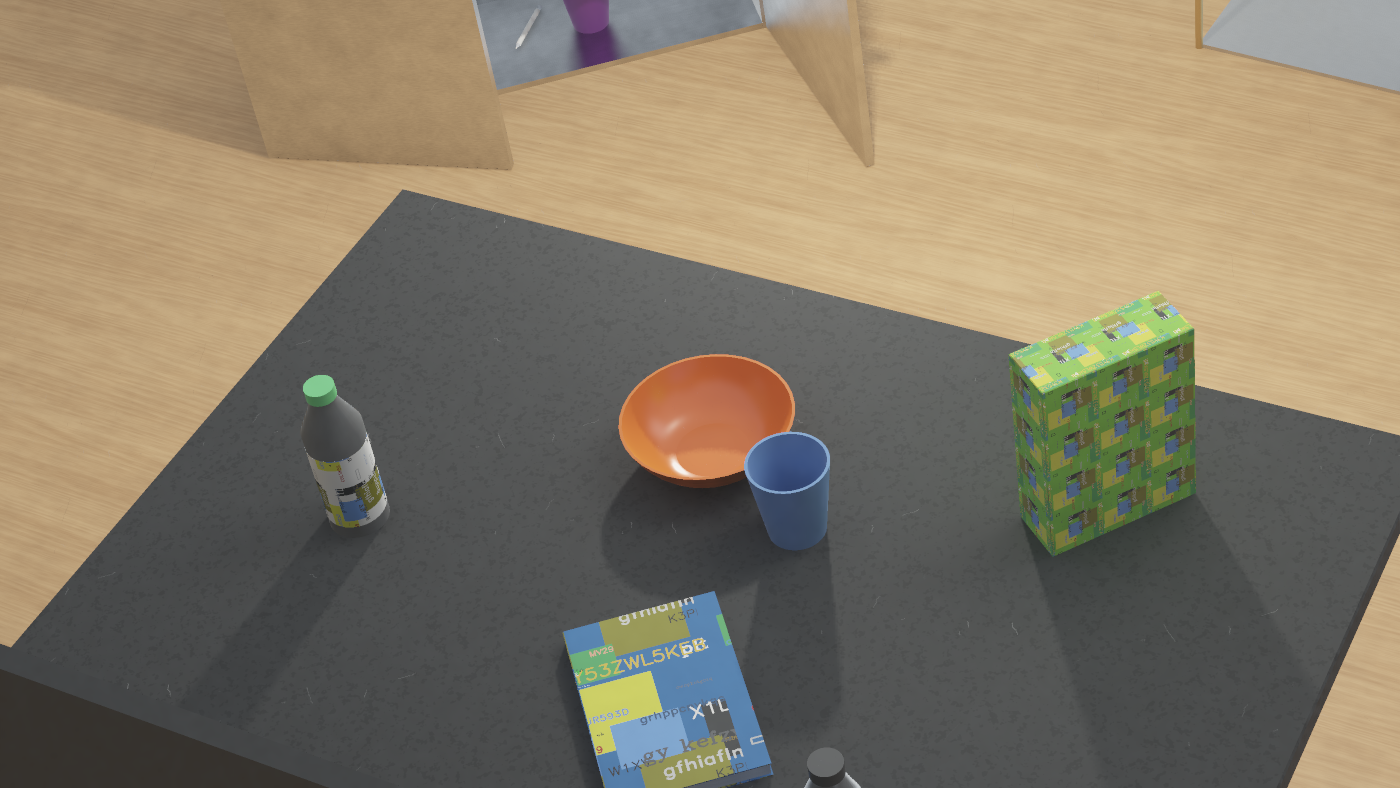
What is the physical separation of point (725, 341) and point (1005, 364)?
291 millimetres

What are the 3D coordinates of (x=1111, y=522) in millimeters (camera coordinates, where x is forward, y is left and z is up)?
(2522, -383, -120)

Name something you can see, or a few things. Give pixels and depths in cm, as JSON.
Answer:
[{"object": "book", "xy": [667, 699], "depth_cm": 243.4}, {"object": "box", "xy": [1104, 422], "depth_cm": 243.0}]

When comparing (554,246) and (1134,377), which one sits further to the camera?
(554,246)

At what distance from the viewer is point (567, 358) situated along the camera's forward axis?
110.32 inches

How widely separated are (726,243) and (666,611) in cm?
160.5

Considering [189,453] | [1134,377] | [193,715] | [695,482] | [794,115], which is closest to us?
[193,715]

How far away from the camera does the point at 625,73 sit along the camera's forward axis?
4.392m

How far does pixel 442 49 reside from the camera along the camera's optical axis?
4105 millimetres

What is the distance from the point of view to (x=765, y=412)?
268.0 cm

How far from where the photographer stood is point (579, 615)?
8.344 ft

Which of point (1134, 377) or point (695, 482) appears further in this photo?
point (695, 482)

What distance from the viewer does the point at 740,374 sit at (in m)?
2.697

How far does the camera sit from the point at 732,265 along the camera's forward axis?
4018 millimetres

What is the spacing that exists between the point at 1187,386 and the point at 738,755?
52.5 centimetres

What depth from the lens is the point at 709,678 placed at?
244.5cm

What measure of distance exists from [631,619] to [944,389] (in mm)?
418

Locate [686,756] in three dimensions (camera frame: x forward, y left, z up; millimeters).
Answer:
(2384, 12, -319)
